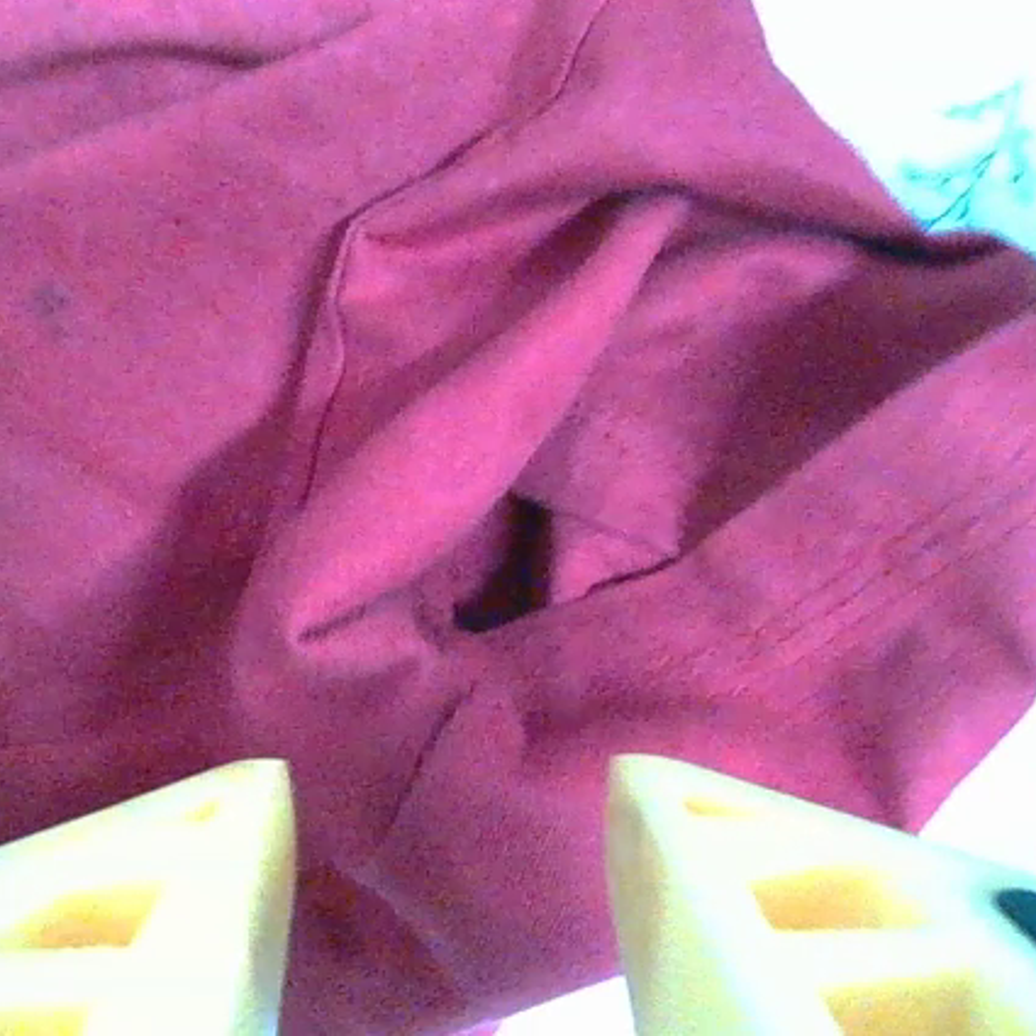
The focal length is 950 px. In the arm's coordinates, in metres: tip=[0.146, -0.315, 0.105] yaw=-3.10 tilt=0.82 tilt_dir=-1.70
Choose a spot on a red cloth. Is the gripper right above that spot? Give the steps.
Red cloth: pixel (318, 318)
Going straight down, the gripper lands at: (410, 801)
Error right in the picture: about -0.013 m
Error up in the picture: about 0.083 m
Picture right, in the arm's axes = (cos(yaw), sin(yaw)) = (cos(-3.10), sin(-3.10)) = (-0.999, -0.042)
Picture up, in the arm's axes = (-sin(yaw), cos(yaw)) = (0.042, -0.999)
Move = error right * picture right + error up * picture up = -0.013 * (-0.999, -0.042) + 0.083 * (0.042, -0.999) = (0.016, -0.082) m
Goal = tip + move = (0.146, -0.315) + (0.016, -0.082) = (0.162, -0.397) m
Distance to move = sqrt(0.016^2 + (-0.082)^2) = 0.084 m
Lined up (within 0.02 m)? 0.084 >= 0.02, so no
